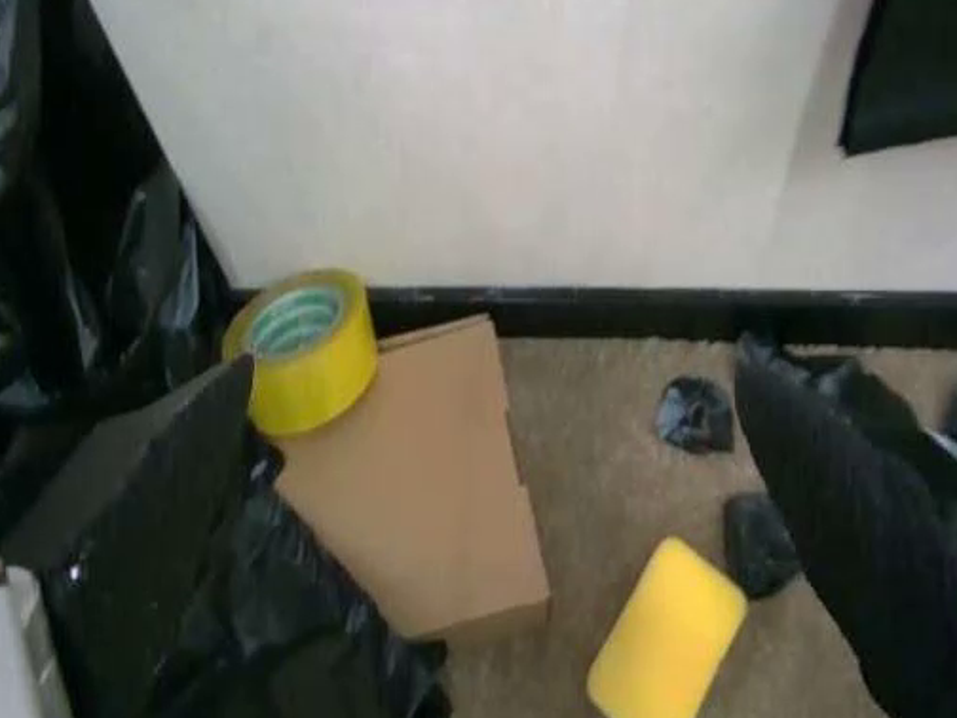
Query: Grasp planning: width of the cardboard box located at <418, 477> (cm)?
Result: About 16.7 centimeters.
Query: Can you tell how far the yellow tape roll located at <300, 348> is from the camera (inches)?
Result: It's 18.2 inches away.
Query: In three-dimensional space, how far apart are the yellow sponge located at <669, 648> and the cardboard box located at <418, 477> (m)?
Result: About 0.201 meters apart.
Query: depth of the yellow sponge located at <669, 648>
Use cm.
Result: Looks like 42.7 centimeters.
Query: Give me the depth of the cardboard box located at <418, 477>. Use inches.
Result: About 18.5 inches from the camera.
